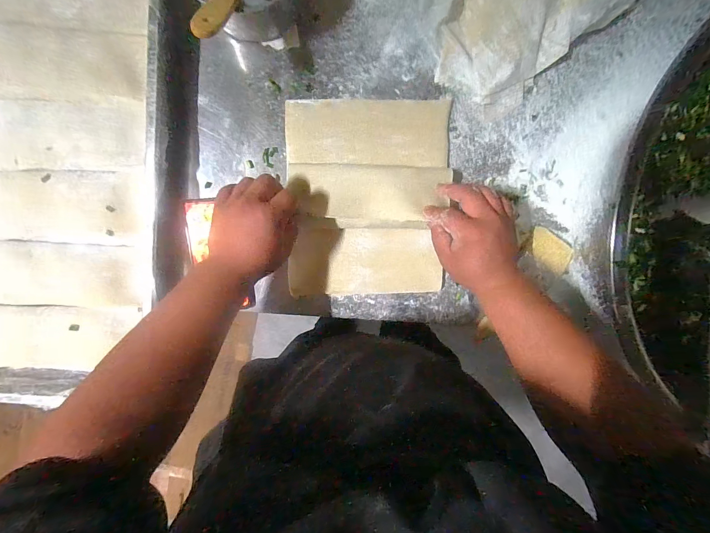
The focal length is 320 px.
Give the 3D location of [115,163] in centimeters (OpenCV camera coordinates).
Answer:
(-31.7, -13.7, 43.0)

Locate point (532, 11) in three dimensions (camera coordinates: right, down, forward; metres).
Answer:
(0.231, -0.331, 0.422)

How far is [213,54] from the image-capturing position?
43.6 centimetres

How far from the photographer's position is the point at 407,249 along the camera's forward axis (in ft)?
1.568

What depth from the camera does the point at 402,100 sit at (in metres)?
0.455

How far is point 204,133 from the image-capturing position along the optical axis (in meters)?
0.446

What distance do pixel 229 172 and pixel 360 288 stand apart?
0.250 meters

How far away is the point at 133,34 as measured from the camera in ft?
1.345

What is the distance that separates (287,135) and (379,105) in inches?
5.35

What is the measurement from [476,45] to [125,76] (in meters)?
0.463

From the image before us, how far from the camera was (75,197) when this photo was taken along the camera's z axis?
0.422 metres

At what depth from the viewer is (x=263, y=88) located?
0.450m

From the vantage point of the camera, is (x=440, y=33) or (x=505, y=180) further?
(x=505, y=180)

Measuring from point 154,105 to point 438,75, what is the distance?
0.373 meters

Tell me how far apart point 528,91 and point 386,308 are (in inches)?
14.80

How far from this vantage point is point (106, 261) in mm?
439

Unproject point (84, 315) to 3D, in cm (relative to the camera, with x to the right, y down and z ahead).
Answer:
(-37.0, 6.7, 44.4)

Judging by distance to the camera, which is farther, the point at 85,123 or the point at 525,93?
the point at 525,93

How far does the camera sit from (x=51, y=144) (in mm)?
420

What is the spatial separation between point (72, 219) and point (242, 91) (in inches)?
11.04

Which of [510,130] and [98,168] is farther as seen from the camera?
[510,130]
